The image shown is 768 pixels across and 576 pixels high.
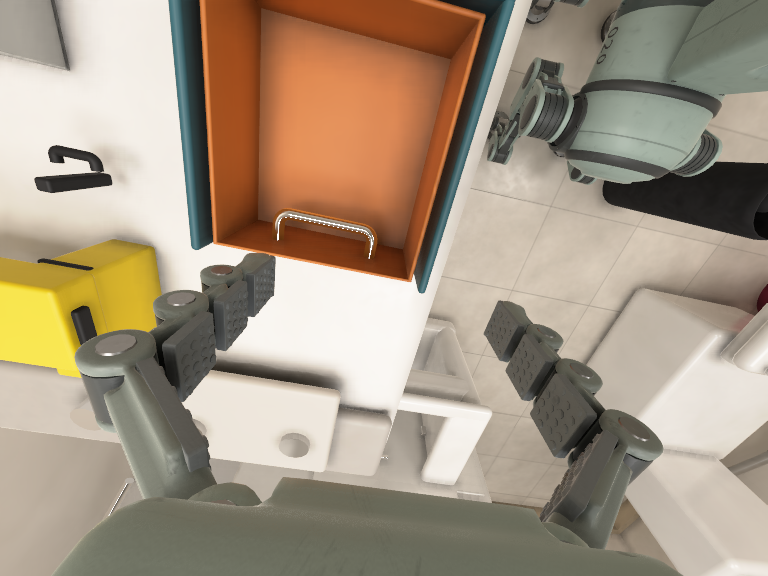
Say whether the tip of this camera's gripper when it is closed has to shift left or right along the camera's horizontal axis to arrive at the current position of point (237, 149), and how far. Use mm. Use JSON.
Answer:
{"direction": "left", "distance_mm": 141}

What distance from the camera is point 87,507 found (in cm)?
110.1

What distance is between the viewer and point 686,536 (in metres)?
1.024

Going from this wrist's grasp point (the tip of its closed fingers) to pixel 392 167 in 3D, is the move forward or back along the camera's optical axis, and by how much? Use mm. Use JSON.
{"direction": "forward", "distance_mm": 172}

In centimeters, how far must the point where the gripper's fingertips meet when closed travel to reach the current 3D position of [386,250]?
20.3

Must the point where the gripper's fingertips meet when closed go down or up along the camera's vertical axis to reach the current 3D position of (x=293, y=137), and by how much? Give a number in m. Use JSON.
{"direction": "up", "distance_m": 0.169}

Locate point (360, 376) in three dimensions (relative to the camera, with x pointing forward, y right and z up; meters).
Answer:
(0.477, -0.040, -0.150)

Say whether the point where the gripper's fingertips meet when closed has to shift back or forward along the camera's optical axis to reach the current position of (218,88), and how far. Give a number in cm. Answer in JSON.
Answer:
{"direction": "forward", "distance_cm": 7.2}

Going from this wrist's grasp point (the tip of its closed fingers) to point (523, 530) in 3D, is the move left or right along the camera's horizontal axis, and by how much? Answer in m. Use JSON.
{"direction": "right", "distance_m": 0.020}

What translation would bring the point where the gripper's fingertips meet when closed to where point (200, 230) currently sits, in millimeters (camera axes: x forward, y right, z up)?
(102, -165, 56)

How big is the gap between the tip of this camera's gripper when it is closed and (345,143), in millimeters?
234

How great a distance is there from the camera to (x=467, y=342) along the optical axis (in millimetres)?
1489

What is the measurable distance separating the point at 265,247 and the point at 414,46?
0.238 m

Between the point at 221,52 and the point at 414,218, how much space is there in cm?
21.4

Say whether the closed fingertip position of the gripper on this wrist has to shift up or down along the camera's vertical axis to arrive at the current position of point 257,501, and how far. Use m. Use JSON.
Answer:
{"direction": "down", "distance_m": 0.032}

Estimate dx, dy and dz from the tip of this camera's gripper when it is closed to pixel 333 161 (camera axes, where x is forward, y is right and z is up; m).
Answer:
(0.169, -0.058, 0.148)

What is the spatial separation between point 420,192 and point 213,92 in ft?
0.654

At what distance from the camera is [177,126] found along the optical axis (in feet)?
1.036

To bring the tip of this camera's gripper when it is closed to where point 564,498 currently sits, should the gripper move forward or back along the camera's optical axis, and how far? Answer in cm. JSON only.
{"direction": "back", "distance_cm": 8.7}

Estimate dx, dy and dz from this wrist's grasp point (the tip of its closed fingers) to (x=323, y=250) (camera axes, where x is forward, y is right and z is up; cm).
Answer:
(15.2, -6.6, 4.5)
